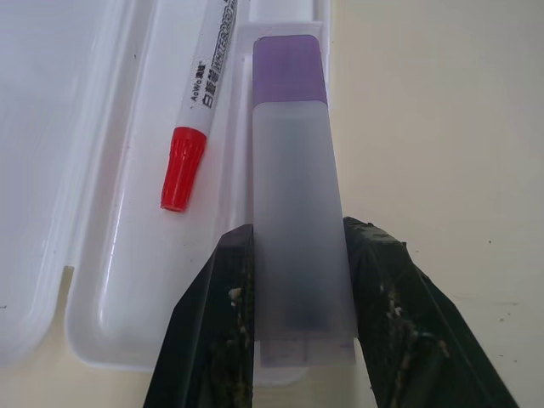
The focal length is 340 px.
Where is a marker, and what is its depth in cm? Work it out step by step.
Position in the image: (199, 101)
Edges: (182, 99), (214, 108)
Span in pixels = √((214 - 182)² + (108 - 99)²) = 33 px
Real span ≈ 1.3 cm
Depth = focal length · real span / span in pixels = 340 · 1.3 / 33 = 13.4 cm
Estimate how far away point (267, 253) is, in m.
0.087
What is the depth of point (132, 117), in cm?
14.3
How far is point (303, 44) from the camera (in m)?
0.126
